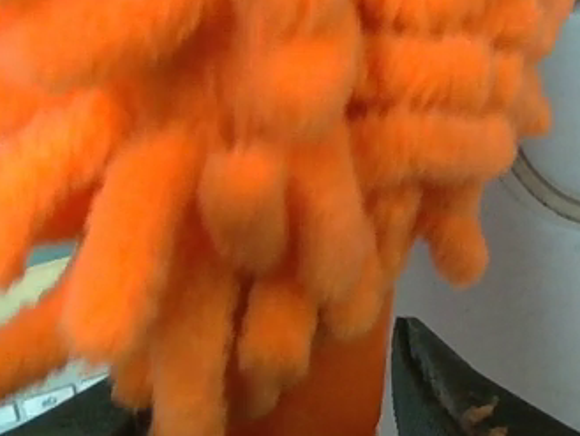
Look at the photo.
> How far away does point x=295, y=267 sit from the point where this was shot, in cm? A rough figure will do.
8 cm.
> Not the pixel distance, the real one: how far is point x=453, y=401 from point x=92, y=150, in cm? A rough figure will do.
6 cm.
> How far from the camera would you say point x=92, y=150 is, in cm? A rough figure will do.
7 cm.
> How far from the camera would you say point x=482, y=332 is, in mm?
245 mm.
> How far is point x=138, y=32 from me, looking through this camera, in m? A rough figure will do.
0.07 m.
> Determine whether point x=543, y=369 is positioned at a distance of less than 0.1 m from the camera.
No.
